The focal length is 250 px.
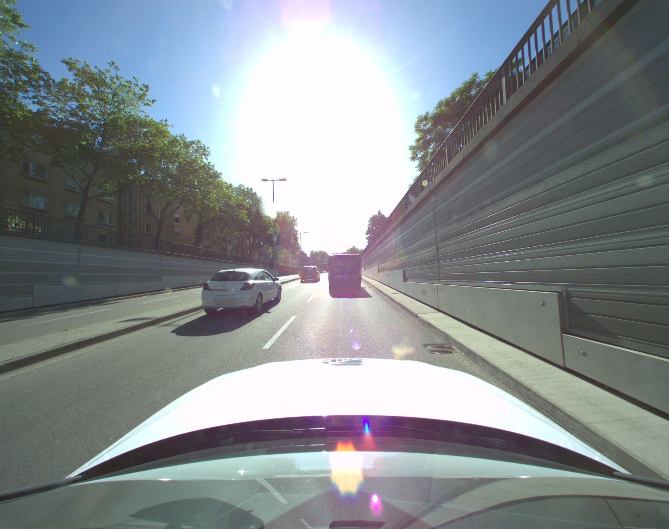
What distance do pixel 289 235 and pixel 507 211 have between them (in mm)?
67467

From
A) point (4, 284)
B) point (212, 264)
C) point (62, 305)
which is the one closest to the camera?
point (4, 284)

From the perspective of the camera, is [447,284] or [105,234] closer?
[447,284]

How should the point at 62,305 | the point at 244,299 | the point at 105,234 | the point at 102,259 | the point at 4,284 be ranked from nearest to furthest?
the point at 244,299, the point at 4,284, the point at 62,305, the point at 102,259, the point at 105,234

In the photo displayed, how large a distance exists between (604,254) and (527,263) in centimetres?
110

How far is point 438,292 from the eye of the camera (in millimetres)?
7082

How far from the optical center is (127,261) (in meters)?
16.4

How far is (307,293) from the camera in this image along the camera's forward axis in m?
13.8

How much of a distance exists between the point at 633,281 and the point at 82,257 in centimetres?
2018

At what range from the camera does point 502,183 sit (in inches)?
163

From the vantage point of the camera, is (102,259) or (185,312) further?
(102,259)

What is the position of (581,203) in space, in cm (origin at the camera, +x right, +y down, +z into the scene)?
(273, -66, 283)

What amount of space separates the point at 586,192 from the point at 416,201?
19.5 ft

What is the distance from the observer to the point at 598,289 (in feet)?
8.74

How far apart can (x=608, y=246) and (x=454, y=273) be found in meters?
3.59

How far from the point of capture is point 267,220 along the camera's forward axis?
55.2 m

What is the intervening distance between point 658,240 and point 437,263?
5.04 m

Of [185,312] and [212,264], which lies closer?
[185,312]

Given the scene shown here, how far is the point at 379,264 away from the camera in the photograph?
61.7ft

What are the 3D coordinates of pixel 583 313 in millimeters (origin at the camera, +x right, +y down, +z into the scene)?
(2773, 570, 2843)

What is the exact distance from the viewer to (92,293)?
1400 centimetres

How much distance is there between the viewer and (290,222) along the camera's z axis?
7571 centimetres

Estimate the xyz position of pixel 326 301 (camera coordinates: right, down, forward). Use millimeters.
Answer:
(-547, 1613, 10724)
